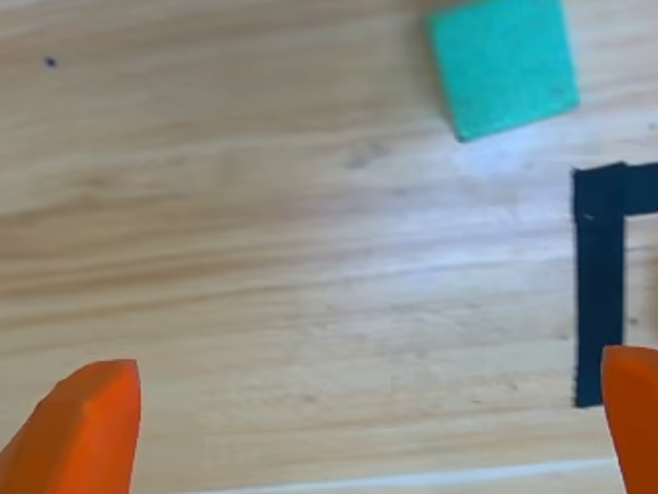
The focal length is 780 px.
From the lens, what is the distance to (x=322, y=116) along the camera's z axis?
300 millimetres

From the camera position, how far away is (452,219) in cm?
30.9

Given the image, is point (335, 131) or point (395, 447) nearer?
point (335, 131)

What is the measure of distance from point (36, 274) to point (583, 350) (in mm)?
230

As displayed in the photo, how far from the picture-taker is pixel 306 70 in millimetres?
295

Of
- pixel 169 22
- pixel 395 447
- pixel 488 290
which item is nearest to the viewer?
pixel 169 22

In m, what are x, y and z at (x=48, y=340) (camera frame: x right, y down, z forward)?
(-0.121, 0.040, 0.334)

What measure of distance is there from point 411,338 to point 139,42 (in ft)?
0.51

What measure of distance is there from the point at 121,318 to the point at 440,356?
13.6 centimetres

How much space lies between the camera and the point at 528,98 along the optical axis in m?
0.25

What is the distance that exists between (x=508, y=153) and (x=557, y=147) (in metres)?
0.02

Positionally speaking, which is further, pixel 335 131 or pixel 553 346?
pixel 553 346

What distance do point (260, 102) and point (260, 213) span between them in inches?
1.68

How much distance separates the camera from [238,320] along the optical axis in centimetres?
32.6

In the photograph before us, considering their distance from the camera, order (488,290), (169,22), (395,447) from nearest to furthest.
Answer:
(169,22), (488,290), (395,447)

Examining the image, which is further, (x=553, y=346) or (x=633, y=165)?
(x=553, y=346)

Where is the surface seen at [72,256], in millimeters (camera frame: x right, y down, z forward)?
(-106, 4, 322)

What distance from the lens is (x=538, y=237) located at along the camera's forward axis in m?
0.31

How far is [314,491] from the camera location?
35.0cm

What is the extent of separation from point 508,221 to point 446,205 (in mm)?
25

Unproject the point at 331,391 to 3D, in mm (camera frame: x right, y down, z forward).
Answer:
(1, 63, 334)

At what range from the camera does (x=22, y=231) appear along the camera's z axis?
1.047ft

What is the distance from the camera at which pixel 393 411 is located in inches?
13.22
